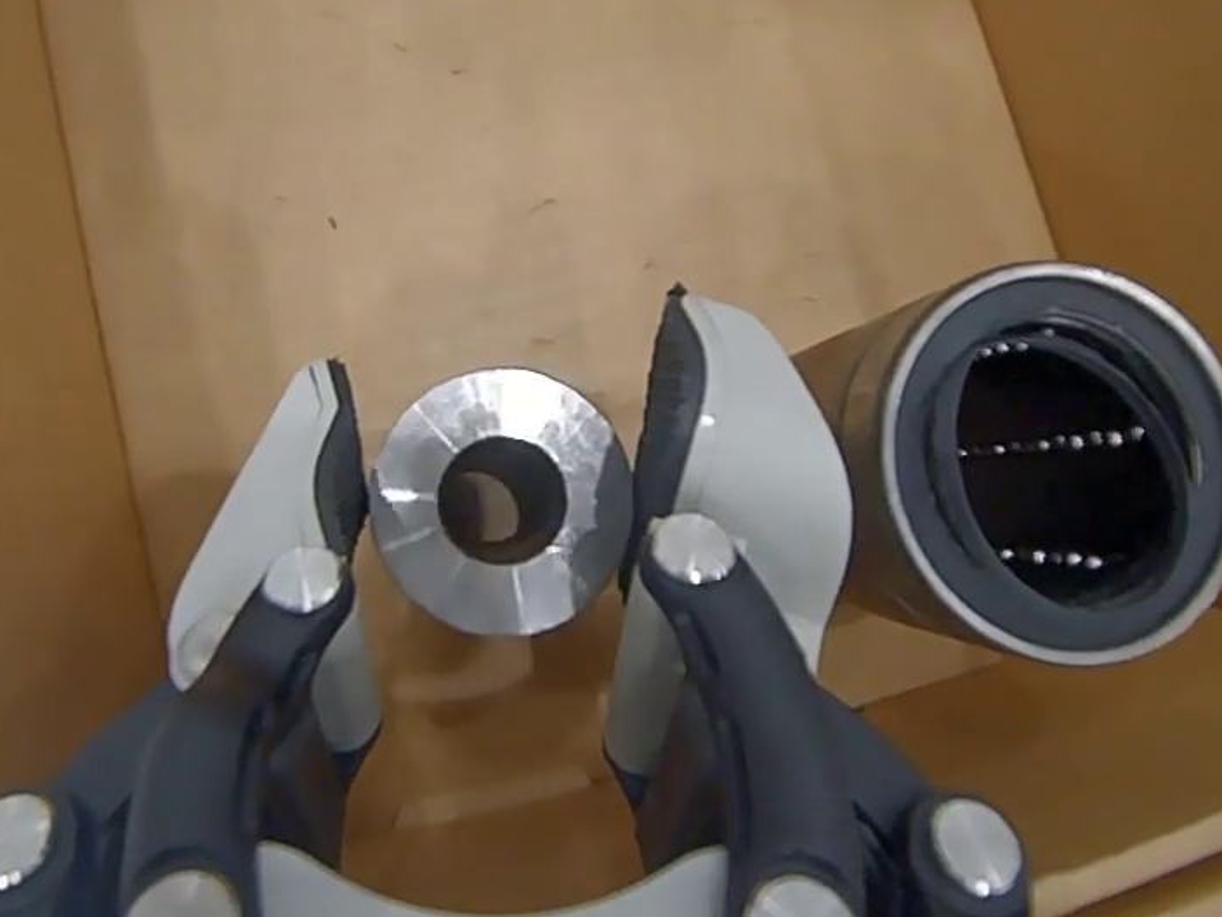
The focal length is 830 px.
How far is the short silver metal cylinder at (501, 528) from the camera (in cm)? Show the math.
True size ≈ 3.6 cm
Edge pixels: (501, 369), (501, 636)
Size in pixels = 636 − 369 = 267 px
Depth = focal length × true size / size in pixels = 830 × 3.6 / 267 = 11.2 cm
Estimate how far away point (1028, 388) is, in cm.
11.6
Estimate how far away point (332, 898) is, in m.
0.059
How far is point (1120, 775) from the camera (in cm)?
11.8
